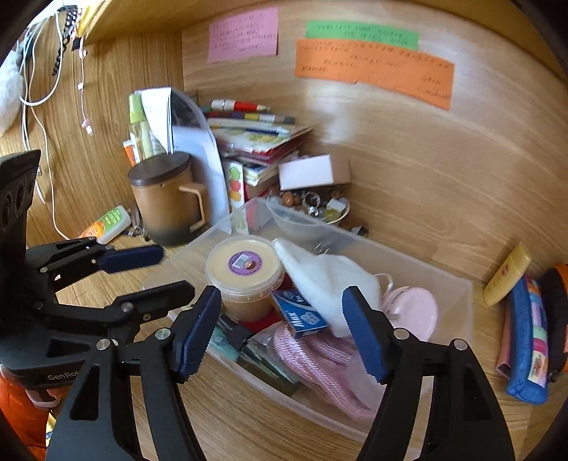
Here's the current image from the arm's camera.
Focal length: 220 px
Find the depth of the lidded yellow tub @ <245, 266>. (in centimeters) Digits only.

18.3

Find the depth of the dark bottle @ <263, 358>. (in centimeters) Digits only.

14.1

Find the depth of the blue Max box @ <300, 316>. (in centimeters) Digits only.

14.7

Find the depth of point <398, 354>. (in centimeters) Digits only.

6.4

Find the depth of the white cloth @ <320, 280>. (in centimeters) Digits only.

15.2

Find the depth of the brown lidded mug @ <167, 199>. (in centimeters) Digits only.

24.3

